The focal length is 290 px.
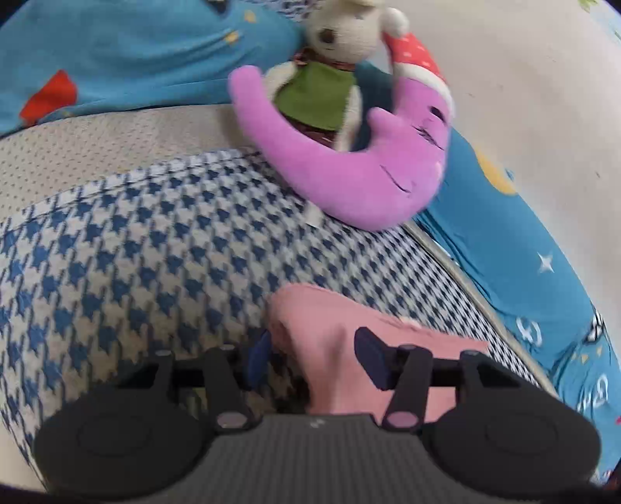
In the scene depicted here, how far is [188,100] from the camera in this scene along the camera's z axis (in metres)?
0.262

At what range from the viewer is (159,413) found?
0.180 feet

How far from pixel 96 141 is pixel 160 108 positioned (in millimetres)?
88

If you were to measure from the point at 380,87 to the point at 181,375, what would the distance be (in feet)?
1.744

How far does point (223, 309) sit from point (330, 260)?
129 millimetres

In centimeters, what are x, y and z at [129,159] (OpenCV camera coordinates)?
(-16.6, -9.3, 20.1)

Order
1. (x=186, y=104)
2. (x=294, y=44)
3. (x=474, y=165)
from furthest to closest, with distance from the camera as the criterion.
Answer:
(x=474, y=165) → (x=294, y=44) → (x=186, y=104)

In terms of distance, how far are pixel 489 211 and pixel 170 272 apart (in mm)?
471

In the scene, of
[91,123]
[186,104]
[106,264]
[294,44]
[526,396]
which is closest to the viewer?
[526,396]

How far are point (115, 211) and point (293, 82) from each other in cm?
30.6

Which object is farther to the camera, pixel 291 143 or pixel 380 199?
pixel 380 199

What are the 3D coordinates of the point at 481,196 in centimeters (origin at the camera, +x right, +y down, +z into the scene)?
(27.7, -11.5, 42.2)

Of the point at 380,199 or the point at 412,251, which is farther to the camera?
the point at 412,251

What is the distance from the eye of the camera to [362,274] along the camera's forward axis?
0.983 feet

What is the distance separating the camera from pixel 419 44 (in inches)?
13.11

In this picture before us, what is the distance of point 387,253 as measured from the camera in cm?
35.4

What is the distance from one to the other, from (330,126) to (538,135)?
0.412m

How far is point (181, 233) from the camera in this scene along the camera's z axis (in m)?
0.199

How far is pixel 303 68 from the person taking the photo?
1.110 feet

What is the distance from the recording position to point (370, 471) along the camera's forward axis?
0.043 meters

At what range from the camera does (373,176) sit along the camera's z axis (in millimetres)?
307

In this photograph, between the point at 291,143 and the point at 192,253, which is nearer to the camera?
the point at 192,253

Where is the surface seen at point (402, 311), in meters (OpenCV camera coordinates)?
(0.091, 0.051, 0.299)
